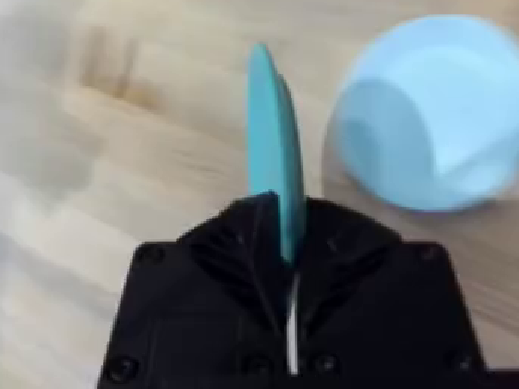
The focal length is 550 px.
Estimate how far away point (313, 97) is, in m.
0.36
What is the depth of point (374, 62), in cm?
33.7
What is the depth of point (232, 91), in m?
0.38
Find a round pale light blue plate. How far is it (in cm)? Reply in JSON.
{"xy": [442, 115], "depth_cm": 32.4}
